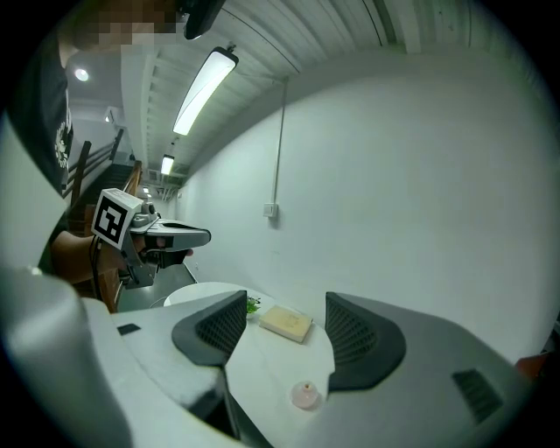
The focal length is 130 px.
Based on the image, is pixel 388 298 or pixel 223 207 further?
pixel 223 207

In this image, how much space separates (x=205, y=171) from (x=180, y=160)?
1604 mm

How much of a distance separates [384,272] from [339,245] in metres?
0.23

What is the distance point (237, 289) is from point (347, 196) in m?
0.93

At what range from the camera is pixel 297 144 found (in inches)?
29.78

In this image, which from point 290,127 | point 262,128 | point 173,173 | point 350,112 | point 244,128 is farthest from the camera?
point 173,173

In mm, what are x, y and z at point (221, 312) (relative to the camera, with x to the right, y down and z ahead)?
(-35, 53, 66)

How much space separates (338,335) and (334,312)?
1.6 centimetres

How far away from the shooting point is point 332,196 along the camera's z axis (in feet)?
1.99

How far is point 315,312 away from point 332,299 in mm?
692

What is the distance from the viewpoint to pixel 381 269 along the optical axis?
17.58 inches

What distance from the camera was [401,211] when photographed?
40.9 centimetres

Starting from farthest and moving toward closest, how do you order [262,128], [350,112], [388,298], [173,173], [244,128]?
[173,173] > [244,128] > [262,128] > [350,112] > [388,298]

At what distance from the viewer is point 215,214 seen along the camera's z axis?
1.48 meters

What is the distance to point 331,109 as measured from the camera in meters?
0.60

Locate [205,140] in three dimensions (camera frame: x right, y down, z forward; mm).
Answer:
(-1363, -1508, 1945)

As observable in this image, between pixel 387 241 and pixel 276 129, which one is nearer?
pixel 387 241

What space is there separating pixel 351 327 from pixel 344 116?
34.07 inches

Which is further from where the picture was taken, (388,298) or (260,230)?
(260,230)

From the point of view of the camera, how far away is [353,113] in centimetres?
52.3

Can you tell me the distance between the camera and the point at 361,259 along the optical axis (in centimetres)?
50.3

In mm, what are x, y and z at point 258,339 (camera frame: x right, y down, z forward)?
(-97, 498, 457)

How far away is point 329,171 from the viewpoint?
24.34 inches
